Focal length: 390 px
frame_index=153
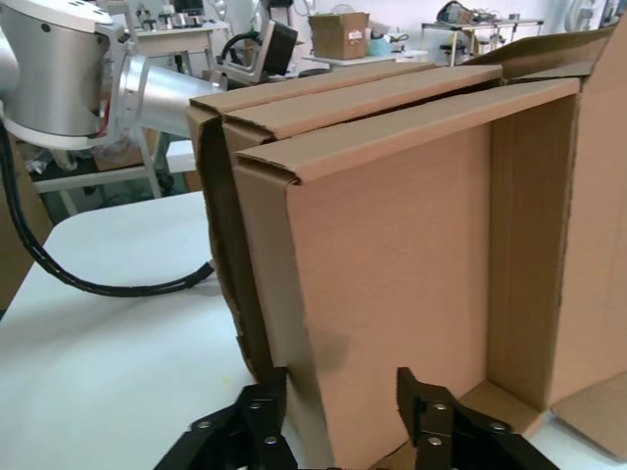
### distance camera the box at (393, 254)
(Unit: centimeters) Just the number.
22

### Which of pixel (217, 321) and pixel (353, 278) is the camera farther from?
pixel (217, 321)

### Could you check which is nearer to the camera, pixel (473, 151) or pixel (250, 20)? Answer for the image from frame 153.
pixel (473, 151)

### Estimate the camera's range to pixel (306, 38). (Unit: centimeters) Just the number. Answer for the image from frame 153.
399

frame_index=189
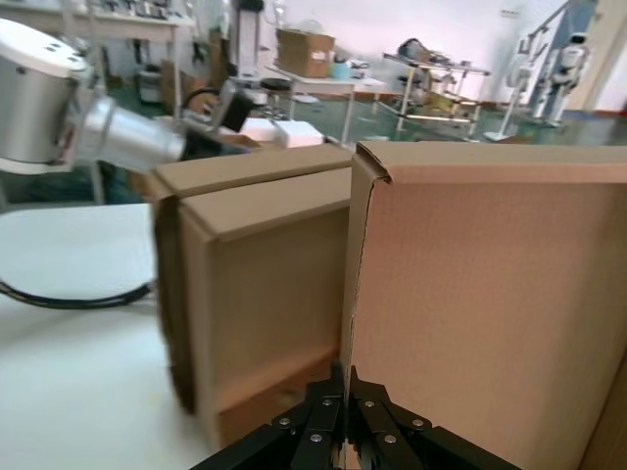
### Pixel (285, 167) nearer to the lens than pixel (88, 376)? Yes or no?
Yes

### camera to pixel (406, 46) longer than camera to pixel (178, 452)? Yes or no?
Yes

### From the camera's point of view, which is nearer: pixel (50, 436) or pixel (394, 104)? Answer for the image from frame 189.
pixel (50, 436)

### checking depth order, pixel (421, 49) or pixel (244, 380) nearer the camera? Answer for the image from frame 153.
pixel (244, 380)

